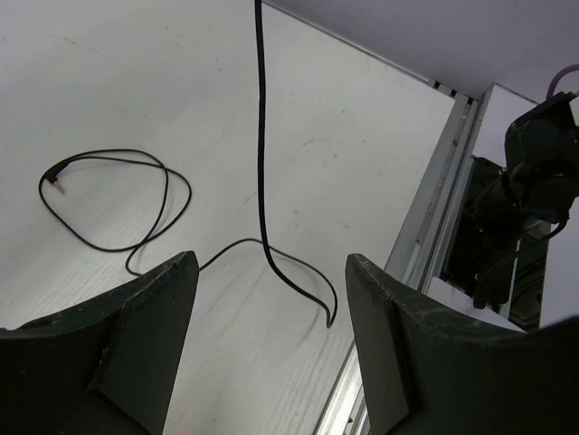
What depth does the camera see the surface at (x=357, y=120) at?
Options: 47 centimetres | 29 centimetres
47 centimetres
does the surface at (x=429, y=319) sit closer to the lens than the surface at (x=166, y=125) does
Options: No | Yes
Yes
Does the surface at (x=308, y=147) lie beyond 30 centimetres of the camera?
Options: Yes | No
Yes
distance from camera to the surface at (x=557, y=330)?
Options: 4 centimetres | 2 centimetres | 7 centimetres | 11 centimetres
4 centimetres
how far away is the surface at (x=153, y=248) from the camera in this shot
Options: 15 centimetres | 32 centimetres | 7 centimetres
32 centimetres
